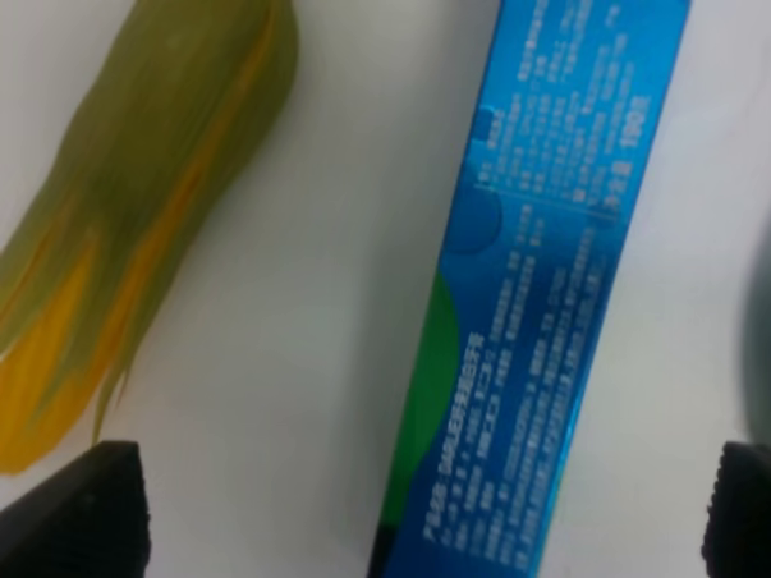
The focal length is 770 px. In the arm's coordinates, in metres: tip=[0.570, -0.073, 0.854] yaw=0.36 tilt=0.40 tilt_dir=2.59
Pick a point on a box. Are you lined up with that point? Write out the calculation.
Box: pixel (538, 294)
Spot straight below the gripper: (495, 420)
Gap right in the picture: about 0.010 m
Gap up in the picture: about 0.029 m
Picture right, in the arm's axes = (cos(yaw), sin(yaw)) = (cos(0.36), sin(0.36)) = (0.936, 0.352)
Picture up, in the arm's axes = (-sin(yaw), cos(yaw)) = (-0.352, 0.936)
Move = gap right * picture right + gap up * picture up = 0.010 * (0.936, 0.352) + 0.029 * (-0.352, 0.936) = (-0.001, 0.031) m
Target = tip + move = (0.570, -0.073) + (-0.001, 0.031) = (0.569, -0.042) m
Length of the move = sqrt((-0.001)^2 + 0.031^2) = 0.031 m
Lined up (within 0.02 m)? 0.031 >= 0.02, so no
